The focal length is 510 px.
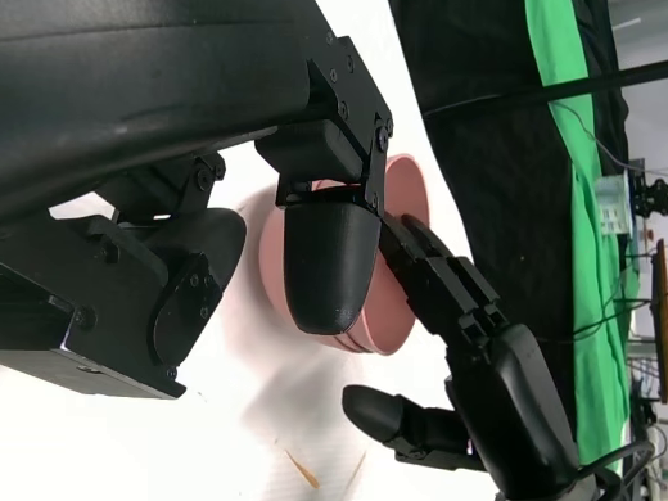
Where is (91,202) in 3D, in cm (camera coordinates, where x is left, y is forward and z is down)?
(10.8, 22.4, -2.2)

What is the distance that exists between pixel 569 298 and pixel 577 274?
5.4cm

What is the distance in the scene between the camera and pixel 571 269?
2.996 ft

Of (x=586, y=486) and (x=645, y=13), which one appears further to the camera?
(x=645, y=13)

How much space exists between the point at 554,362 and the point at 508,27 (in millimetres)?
635

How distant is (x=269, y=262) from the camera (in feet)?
0.997

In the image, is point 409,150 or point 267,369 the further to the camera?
point 409,150

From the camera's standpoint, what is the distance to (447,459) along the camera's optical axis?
1.026ft

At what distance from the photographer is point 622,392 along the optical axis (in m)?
1.152

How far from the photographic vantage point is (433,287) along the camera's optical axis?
0.975 ft

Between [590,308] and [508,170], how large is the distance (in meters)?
0.302

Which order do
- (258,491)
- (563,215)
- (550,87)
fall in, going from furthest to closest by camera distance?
(563,215)
(550,87)
(258,491)

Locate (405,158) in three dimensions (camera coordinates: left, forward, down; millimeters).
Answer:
(-49, 351, -63)

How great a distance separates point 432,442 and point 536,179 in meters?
0.672

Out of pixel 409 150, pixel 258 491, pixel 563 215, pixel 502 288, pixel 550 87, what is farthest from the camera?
pixel 502 288

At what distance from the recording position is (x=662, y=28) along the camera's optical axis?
62.94 inches

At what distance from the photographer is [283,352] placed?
34.6cm

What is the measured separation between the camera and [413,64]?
0.858 metres

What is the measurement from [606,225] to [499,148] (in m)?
0.302

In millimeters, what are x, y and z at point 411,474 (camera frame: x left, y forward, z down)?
(-74, 490, 214)

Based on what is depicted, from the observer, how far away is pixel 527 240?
92.4 centimetres

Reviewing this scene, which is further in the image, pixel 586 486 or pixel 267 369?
pixel 267 369

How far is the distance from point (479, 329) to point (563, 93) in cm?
61.4
